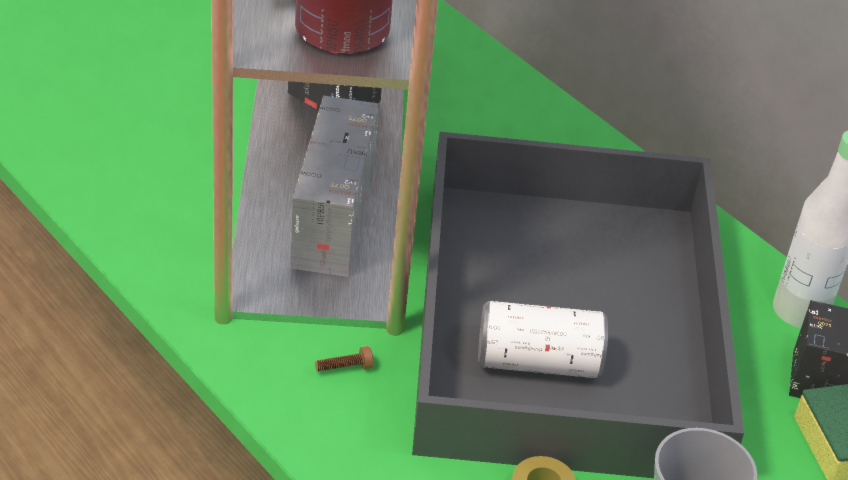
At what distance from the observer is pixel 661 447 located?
1.42 m

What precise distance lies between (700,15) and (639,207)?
0.37 metres

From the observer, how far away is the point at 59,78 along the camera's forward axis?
1895 mm

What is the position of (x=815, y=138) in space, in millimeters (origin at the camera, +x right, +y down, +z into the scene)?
(484, -125, 1977)

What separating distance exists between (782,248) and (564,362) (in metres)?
0.64

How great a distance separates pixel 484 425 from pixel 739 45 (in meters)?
0.76

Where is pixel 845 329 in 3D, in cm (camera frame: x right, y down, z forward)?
(41.6, 8.8, 157.8)

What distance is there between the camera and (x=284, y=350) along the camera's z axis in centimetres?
159.8

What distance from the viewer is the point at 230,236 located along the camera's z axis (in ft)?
5.06

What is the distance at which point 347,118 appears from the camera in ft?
5.59

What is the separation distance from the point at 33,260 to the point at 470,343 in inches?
59.43

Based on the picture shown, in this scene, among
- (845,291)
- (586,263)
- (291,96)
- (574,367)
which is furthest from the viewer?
(845,291)

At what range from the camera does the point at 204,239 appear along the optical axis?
1709mm

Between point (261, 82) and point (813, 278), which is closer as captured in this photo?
point (813, 278)

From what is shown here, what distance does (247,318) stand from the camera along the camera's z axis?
1624 mm

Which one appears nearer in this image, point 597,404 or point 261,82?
point 597,404

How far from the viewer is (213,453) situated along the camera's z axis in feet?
8.61

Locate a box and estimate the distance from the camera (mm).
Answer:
(334,186), 1621 mm
